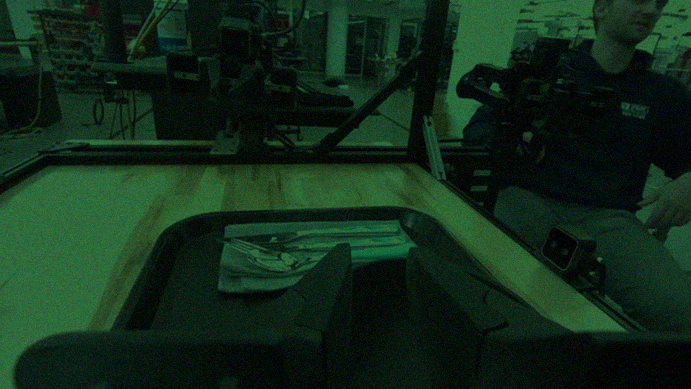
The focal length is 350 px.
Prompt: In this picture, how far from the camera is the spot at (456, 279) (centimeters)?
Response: 7.9 cm

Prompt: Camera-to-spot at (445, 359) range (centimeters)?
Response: 7.5 cm

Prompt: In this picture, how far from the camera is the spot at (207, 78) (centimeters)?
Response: 51.7 cm

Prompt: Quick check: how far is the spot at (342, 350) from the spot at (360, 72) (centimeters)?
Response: 479.0 cm

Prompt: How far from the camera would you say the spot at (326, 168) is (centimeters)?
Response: 71.8 cm

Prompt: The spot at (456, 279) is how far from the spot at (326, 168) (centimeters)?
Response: 64.8 cm

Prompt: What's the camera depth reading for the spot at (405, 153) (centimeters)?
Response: 78.9 cm

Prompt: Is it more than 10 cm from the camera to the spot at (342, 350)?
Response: No

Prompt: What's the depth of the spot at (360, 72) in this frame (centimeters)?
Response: 457.1 cm

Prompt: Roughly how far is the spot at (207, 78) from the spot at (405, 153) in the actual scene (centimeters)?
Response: 44.1 cm

